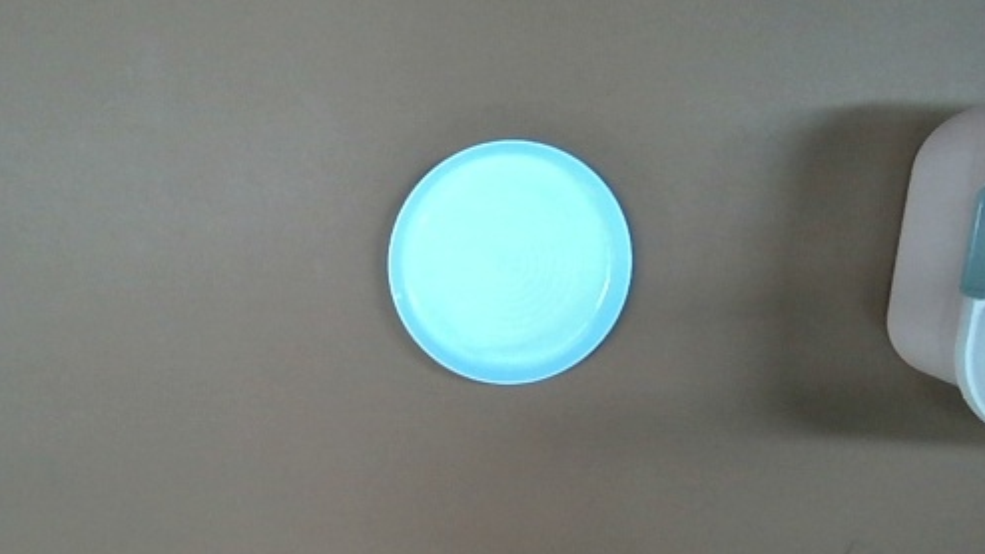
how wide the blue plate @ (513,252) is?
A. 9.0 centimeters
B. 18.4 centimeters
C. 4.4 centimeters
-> B
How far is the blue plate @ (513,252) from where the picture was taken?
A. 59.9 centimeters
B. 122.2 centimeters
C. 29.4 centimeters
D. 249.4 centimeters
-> A
